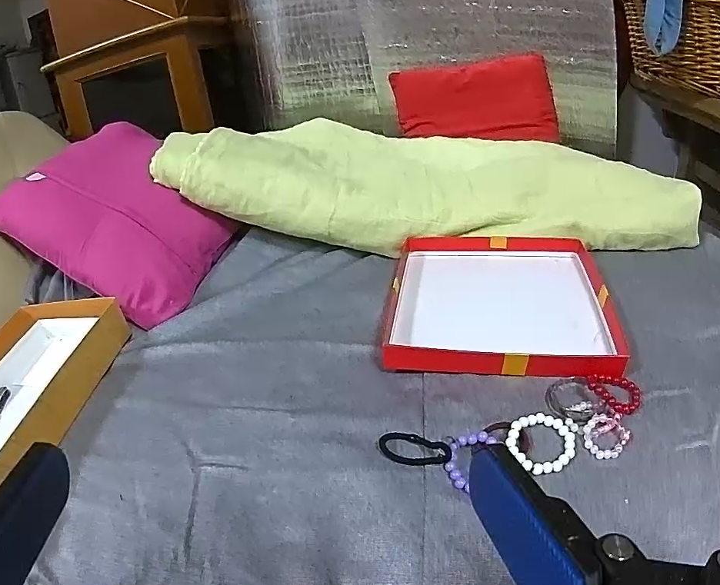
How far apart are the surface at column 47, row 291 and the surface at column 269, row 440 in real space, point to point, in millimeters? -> 513
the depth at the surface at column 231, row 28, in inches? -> 44
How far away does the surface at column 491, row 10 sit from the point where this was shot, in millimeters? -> 1023
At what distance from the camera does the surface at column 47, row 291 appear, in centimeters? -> 66
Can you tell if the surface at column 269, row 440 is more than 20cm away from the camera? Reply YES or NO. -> YES
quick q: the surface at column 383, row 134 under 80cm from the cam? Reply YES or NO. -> NO
